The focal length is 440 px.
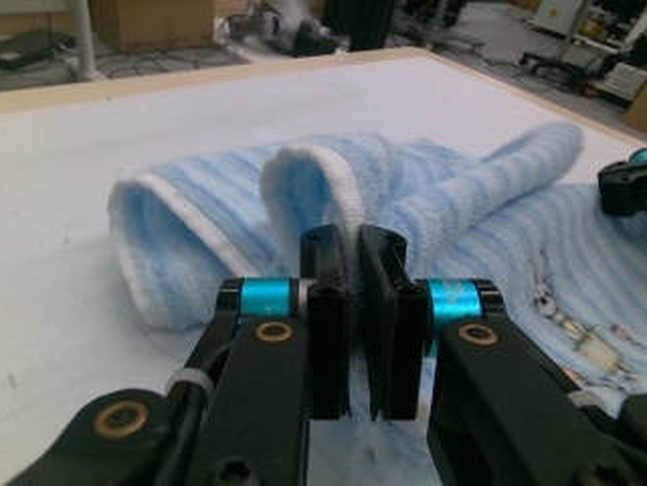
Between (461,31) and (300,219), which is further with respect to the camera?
(461,31)

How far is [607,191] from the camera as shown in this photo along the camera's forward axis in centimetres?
23.2

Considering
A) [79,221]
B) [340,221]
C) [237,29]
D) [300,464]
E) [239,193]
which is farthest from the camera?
[237,29]

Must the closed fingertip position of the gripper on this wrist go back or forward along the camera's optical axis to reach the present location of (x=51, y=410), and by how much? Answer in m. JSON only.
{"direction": "forward", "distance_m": 0.019}

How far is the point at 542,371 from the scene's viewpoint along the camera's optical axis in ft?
0.207

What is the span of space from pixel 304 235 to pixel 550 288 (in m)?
0.150

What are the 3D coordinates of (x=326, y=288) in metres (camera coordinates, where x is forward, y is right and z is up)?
(0.080, 0.000, -0.008)

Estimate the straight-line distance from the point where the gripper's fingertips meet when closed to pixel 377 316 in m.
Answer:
0.029

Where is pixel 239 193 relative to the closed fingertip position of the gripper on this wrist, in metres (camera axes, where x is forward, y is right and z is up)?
(0.057, -0.038, 0.026)

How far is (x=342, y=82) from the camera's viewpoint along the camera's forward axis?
418 mm

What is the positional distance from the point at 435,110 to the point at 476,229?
9.66 inches

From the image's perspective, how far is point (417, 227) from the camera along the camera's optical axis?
164mm

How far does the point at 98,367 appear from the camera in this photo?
146 millimetres

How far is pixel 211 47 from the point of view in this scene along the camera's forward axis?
2.238 metres

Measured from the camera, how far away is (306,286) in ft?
0.275

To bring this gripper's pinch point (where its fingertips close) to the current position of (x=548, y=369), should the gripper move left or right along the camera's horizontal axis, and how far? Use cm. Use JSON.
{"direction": "right", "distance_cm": 2.9}

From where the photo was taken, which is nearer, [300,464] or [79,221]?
[300,464]

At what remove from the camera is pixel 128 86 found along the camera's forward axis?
1.098ft

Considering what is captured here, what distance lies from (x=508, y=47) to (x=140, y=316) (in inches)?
165.31

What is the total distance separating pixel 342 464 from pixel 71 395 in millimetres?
90

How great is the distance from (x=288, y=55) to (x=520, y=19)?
3.554 m

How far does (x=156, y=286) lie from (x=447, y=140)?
0.274 m

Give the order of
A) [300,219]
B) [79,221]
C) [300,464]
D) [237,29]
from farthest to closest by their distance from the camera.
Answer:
[237,29], [79,221], [300,219], [300,464]

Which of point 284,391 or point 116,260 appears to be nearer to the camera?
point 284,391

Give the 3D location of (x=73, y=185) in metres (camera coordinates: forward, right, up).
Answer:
(0.219, -0.129, 0.030)

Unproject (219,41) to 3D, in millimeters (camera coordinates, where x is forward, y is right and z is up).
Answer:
(2272, -549, 1060)

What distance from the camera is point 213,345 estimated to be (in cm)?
7.5
